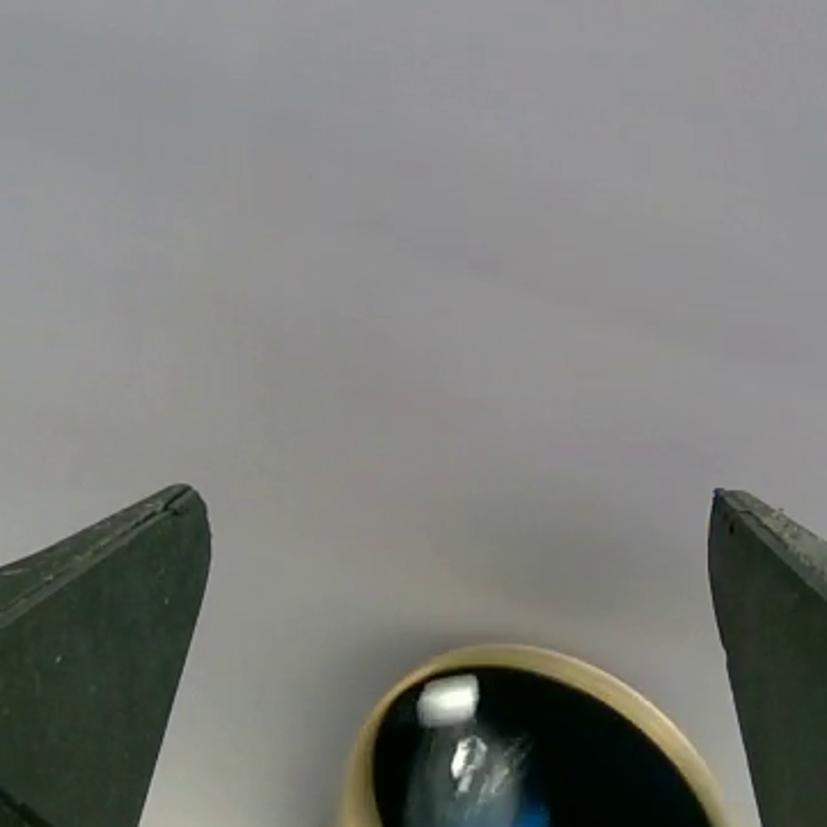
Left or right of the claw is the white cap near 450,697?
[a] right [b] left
[b]
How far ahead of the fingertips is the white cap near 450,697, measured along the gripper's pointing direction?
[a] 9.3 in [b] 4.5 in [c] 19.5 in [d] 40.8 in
[b]
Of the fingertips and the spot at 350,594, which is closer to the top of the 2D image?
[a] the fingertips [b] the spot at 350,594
[a]
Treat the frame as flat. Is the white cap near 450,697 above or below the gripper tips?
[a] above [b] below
[b]
